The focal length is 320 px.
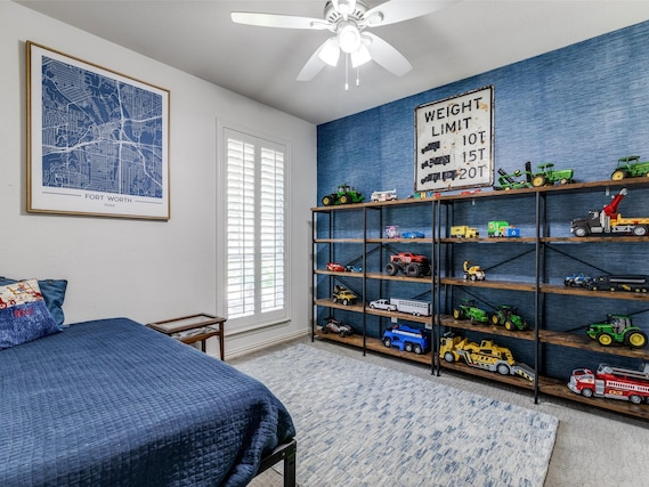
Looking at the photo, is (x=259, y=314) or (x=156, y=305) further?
(x=259, y=314)

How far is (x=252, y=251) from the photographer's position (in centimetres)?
362

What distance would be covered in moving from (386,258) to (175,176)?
7.77ft

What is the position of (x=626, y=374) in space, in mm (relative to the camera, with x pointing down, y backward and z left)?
(930, -2263, -2143)

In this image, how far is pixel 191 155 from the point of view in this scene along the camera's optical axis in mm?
3108

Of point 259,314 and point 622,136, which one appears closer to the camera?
point 622,136

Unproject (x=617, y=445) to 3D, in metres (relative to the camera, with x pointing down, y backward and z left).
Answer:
(1.21, -1.91, -1.75)

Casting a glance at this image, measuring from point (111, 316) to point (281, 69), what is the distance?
8.42ft

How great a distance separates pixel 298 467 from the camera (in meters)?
1.76

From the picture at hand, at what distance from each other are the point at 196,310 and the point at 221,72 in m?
2.28

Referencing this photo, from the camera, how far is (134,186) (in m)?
2.71

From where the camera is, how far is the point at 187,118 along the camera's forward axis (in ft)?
10.1

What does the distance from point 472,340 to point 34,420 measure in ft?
10.3

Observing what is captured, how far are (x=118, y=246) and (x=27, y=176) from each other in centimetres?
73

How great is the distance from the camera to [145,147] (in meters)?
2.77

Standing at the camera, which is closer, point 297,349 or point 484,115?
point 484,115

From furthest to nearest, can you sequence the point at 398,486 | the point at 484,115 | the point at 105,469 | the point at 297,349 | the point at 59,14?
the point at 297,349 > the point at 484,115 > the point at 59,14 > the point at 398,486 > the point at 105,469

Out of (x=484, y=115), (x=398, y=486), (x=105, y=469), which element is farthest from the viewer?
(x=484, y=115)

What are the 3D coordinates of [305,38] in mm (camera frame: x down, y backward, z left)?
(-1576, -2476, 147)

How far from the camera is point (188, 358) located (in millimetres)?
1562

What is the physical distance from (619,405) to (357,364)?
1.96 meters

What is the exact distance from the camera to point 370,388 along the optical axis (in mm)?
2649

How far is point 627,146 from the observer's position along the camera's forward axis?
93.1 inches
